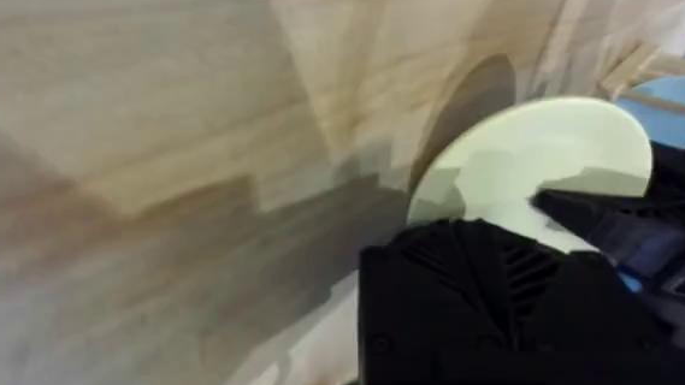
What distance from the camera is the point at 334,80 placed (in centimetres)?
12.3

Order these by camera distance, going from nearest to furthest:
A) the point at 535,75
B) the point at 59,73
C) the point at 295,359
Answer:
the point at 59,73, the point at 295,359, the point at 535,75

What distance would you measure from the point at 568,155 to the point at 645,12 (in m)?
0.292

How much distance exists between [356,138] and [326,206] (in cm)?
2.5

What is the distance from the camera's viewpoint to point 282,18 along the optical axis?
100 mm

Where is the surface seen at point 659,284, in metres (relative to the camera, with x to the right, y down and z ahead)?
(0.144, 0.042, 0.197)

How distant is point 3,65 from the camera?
67mm

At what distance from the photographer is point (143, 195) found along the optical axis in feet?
0.313

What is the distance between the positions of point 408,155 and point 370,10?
2.67 inches

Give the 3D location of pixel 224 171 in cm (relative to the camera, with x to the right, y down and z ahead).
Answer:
(-2.9, -0.5, 10.9)

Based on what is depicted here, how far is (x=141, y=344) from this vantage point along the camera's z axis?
11.6 centimetres

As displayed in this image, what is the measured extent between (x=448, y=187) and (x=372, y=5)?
0.095 meters

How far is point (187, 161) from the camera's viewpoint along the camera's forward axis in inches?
3.92

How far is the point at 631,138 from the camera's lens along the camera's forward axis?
0.648 feet

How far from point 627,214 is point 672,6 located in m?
0.431

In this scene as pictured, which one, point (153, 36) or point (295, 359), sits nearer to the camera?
point (153, 36)

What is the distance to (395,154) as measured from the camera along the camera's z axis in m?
0.166

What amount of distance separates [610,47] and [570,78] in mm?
84

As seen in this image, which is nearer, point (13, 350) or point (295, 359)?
point (13, 350)

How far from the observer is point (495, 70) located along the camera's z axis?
20.0cm

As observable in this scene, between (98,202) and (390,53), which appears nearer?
(98,202)

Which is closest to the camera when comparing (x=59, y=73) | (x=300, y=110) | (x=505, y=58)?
(x=59, y=73)

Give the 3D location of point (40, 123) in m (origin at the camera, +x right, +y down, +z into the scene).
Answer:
(-0.051, -0.012, 0.074)
